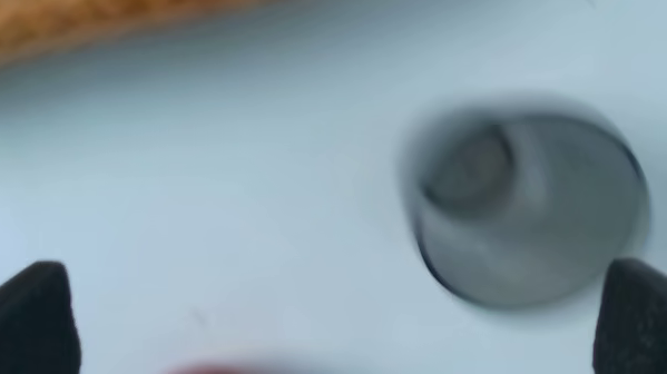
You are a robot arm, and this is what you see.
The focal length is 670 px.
<question>I need to center on the cup at (x=528, y=208). Shift left or right?</question>
<answer>right</answer>
<question>How much more forward travel do the fingers need to be level with the cup at (x=528, y=208)?</question>
<answer>16.3 cm</answer>
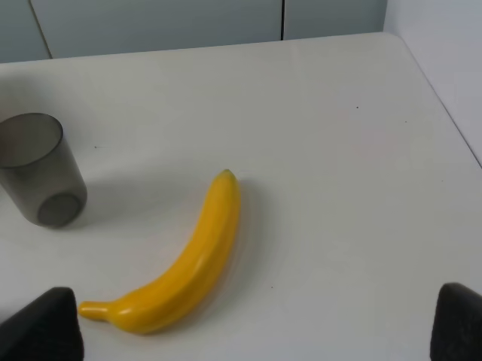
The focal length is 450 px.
<question>I need to center on the yellow banana. Shift left or right?</question>
<answer>left</answer>
<question>How much more forward travel do the fingers need to be level with the yellow banana?</question>
<answer>23.5 cm</answer>
